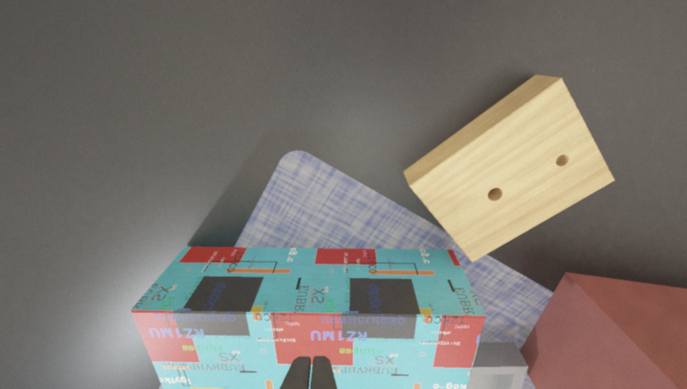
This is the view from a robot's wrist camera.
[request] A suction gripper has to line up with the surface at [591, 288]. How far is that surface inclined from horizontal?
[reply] ~90 deg
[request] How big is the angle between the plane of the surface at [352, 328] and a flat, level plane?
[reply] ~0 deg
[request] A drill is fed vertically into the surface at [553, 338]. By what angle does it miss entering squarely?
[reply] ~90 deg
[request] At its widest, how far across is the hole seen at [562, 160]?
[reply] ~0.006 m
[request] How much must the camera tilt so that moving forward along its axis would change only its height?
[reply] ~25 deg
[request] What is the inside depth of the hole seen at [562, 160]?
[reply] ~0.005 m
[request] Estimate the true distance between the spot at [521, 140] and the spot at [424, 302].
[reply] ~0.085 m
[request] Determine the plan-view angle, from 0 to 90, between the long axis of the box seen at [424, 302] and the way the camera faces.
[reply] ~86 deg
